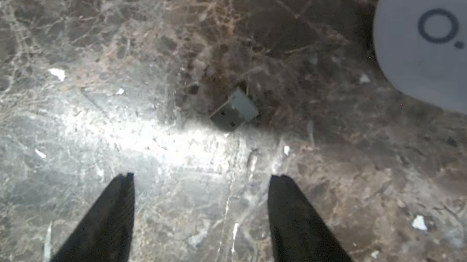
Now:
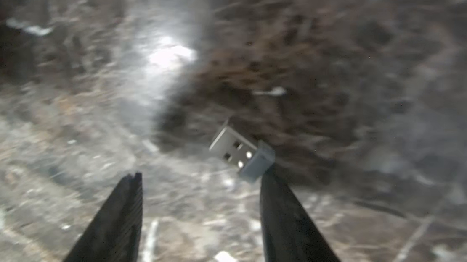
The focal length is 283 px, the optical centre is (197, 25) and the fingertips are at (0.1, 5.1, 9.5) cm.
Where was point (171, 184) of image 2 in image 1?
[59, 186]
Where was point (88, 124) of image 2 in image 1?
out of view
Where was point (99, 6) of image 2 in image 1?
out of view
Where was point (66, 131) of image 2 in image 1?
out of view
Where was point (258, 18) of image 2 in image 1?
[100, 43]
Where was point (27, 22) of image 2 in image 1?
out of view
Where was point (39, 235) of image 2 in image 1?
out of view
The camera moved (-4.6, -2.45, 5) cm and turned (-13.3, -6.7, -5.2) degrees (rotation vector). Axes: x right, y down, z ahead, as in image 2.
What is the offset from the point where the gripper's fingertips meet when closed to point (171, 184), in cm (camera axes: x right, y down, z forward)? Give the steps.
Same point in image 1: (59, 186)
Lens distortion: small
Without the rotation = (59, 186) rotated by (13.3, 6.7, 5.2) degrees = (99, 93)
Parallax in y = 93 − 184 = -91 px
Pixels from centre = 93 − 25 = 68 px
Depth = (focal length × move down − pixels from centre × move ahead) / parallax = (283 × (-2.45) − 68 × 5) / (-91) = (-693.35 − 340) / (-91) = -1033.35 / (-91) = 11.4 cm
Right of the camera ≈ -1.0 cm
Down from the camera ≈ 6.0 cm
From the fingertips = (right, down, depth) − fingertips = (-1.0, 6.0, 11.4) − (0.1, 5.1, 9.5) = (-1.1, 0.9, 1.9) cm
Would the fingertips close on that exact spot? maybe
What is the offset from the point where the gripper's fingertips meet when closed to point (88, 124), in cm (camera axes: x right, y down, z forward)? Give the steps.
Same point in image 1: out of view, so can't triangulate
Estimated depth ≈ 11.1 cm
Right of the camera ≈ -4.3 cm
Down from the camera ≈ 3.6 cm
From the fingertips = (right, down, depth) − fingertips = (-4.3, 3.6, 11.1) − (0.1, 5.1, 9.5) = (-4.4, -1.5, 1.6) cm
Would the fingertips close on that exact spot? no
